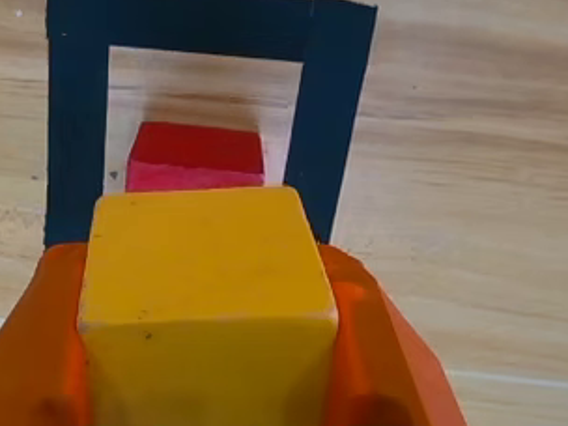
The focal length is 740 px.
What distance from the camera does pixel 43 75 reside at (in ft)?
0.77

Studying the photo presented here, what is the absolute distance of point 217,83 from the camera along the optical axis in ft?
0.78

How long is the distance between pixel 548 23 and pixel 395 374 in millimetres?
168

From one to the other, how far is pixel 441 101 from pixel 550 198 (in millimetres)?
53

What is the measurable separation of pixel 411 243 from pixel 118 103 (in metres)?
0.11

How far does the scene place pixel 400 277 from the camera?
27.3 cm

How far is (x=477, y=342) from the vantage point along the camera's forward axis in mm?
287

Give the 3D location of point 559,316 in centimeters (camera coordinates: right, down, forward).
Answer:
(9.9, 3.8, 28.5)

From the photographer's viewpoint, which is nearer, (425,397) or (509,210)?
(425,397)

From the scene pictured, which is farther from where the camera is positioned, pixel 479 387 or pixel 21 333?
pixel 479 387

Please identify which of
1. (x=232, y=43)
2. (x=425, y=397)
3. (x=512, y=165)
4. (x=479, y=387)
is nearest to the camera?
(x=425, y=397)

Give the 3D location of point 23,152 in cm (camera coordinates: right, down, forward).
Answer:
(-9.0, -2.1, 24.3)

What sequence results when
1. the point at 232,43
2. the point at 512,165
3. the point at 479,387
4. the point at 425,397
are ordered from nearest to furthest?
the point at 425,397, the point at 232,43, the point at 512,165, the point at 479,387

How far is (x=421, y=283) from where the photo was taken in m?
0.28

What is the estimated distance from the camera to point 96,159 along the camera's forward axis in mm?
246

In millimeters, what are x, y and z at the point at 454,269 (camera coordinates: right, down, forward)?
(60, 21, 273)

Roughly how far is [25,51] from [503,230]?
6.84 inches

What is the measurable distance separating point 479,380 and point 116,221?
8.06 inches

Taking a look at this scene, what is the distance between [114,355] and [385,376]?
41 millimetres

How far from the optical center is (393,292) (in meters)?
0.28

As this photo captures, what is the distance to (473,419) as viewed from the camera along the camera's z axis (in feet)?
0.99

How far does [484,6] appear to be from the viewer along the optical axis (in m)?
0.24

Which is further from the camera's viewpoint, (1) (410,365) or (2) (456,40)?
(2) (456,40)
